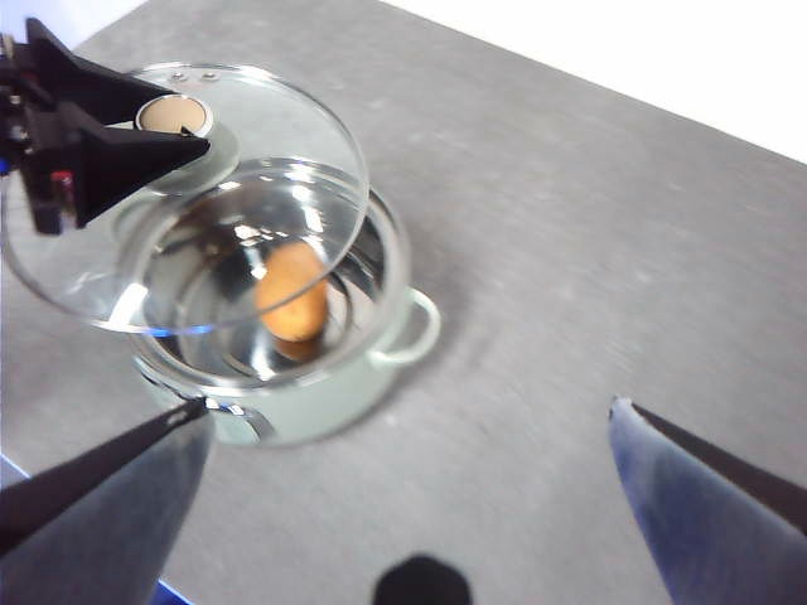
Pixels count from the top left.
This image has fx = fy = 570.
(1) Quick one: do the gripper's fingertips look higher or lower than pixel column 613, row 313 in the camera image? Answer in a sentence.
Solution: The gripper's fingertips are lower in the camera image.
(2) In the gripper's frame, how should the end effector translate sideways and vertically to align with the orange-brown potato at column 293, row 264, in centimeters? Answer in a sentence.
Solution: To line the gripper up with the orange-brown potato at column 293, row 264 in its own frame, it should move 10.5 cm to the left and 7.9 cm down.
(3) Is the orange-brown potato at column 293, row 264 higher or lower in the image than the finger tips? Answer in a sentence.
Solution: The orange-brown potato at column 293, row 264 is higher in the image.
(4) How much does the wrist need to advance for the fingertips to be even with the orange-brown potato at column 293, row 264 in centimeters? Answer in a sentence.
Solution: For the fingertips to be even with the orange-brown potato at column 293, row 264, the arm must advance 36.4 cm.
